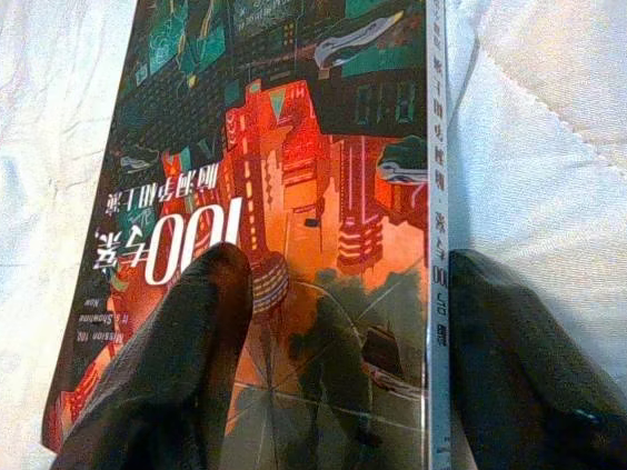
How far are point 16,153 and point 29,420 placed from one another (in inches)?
6.48

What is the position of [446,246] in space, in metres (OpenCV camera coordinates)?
(0.028, 0.002, 0.096)

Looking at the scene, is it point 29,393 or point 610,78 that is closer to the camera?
point 610,78

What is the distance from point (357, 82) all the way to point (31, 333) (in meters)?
0.195

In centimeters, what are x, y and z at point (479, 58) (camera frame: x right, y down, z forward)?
(3.9, -4.2, 10.7)

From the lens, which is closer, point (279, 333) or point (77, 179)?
point (279, 333)

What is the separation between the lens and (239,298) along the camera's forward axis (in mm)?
100

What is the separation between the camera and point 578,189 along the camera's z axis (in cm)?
9.1

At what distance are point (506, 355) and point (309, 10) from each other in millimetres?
108

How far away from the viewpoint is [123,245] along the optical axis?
0.167 m

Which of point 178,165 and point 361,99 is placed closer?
point 361,99

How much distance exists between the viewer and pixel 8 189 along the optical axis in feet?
0.867

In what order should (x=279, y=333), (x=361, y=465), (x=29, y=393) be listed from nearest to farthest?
(x=361, y=465), (x=279, y=333), (x=29, y=393)

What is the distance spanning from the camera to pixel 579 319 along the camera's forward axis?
0.084 metres

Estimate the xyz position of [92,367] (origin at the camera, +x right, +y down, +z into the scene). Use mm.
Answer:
(-77, 46, 156)

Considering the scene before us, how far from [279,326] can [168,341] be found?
48 millimetres

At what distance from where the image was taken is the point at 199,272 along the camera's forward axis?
0.093m

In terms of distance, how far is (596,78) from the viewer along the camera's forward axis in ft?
0.303

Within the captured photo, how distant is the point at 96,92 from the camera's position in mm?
234

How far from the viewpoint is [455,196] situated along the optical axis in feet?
0.338

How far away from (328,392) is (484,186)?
56 mm

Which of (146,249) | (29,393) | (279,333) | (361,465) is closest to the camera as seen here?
(361,465)

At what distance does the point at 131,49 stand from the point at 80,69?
6.6 cm
